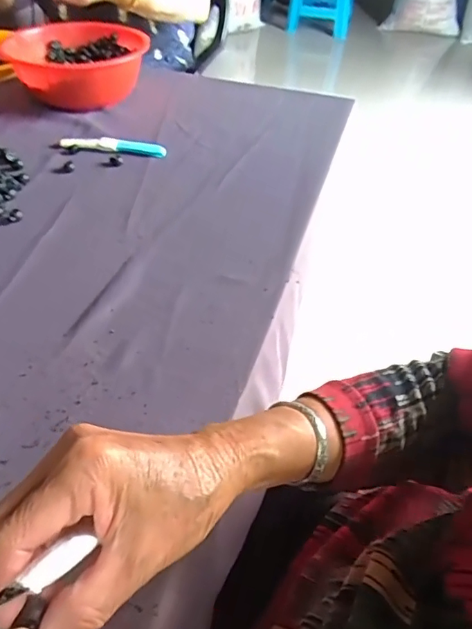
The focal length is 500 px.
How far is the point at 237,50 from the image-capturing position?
7.750ft

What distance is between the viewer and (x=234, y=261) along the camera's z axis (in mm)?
562

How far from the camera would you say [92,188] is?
2.205 ft

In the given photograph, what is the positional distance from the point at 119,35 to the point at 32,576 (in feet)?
2.999

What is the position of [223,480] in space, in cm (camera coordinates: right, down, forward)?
(-0.6, 8.3, 24.7)

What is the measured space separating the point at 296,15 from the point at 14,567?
110.37 inches

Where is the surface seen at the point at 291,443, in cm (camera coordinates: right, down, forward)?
(3.2, 7.4, 28.3)

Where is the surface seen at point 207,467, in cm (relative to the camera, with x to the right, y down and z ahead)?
(-1.4, 7.7, 24.6)

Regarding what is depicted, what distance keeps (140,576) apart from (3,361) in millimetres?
307

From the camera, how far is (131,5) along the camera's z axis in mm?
910

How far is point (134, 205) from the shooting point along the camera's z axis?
25.25 inches

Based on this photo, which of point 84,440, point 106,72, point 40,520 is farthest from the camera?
point 106,72

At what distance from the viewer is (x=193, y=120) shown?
815 millimetres

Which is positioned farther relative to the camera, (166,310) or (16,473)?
(166,310)

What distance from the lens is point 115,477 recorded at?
8.50 inches

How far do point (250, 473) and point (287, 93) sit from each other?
812mm

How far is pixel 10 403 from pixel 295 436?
0.268 m

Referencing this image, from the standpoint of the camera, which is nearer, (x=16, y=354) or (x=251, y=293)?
(x=16, y=354)

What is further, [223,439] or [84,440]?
[223,439]

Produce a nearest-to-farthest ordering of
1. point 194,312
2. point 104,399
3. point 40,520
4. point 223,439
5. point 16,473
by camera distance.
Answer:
point 40,520, point 223,439, point 16,473, point 104,399, point 194,312

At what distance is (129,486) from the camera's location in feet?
0.718

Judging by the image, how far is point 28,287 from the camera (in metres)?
0.540

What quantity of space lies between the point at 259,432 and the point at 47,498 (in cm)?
11.8
